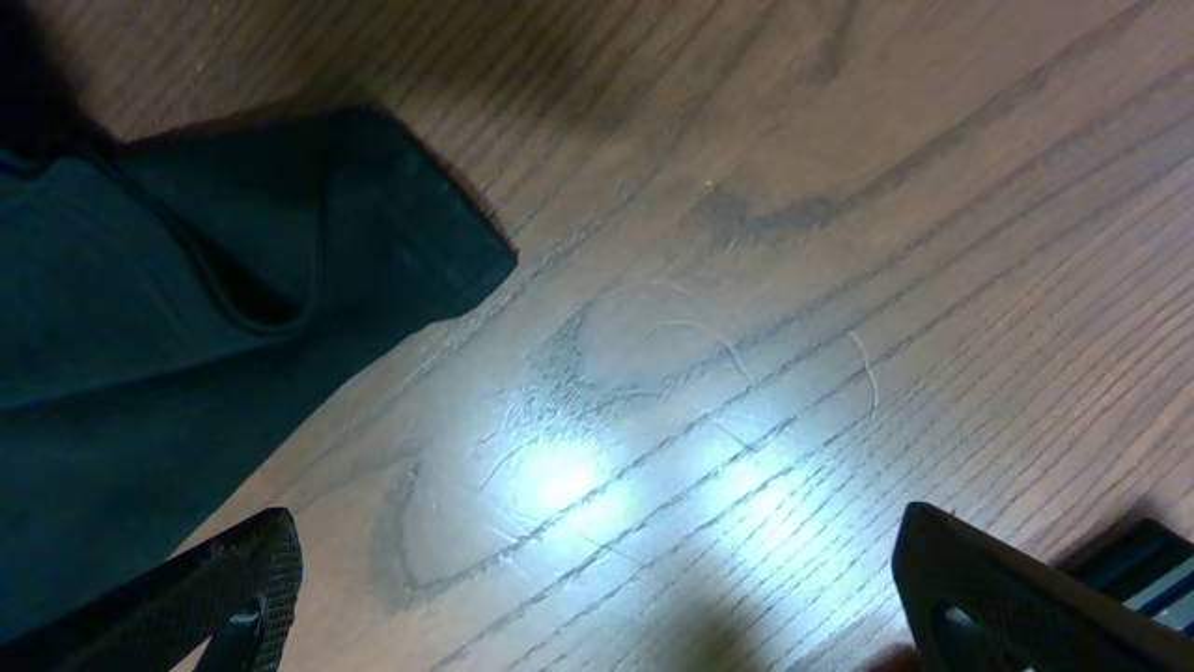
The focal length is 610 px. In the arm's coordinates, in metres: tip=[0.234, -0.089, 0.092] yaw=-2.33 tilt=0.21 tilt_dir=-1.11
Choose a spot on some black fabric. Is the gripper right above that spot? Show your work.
Black fabric: at (226, 262)
Spot straight below the gripper: (569, 365)
Offset right in the image ≈ -0.103 m
Offset up in the image ≈ 0.035 m
Image right, in the arm's axes = (cos(yaw), sin(yaw)) = (cos(-2.33), sin(-2.33)) = (-0.688, -0.725)
Image up, in the arm's axes = (-sin(yaw), cos(yaw)) = (0.725, -0.688)
Move = offset right × image right + offset up × image up = -0.103 × (-0.688, -0.725) + 0.035 × (0.725, -0.688) = (0.096, 0.051) m
New position = tip + move = (0.234, -0.089) + (0.096, 0.051) = (0.330, -0.038) m
Length of the move = √(0.096² + 0.051²) = 0.109 m
Lined up (within 0.02 m)? 0.109 ≥ 0.02, so no
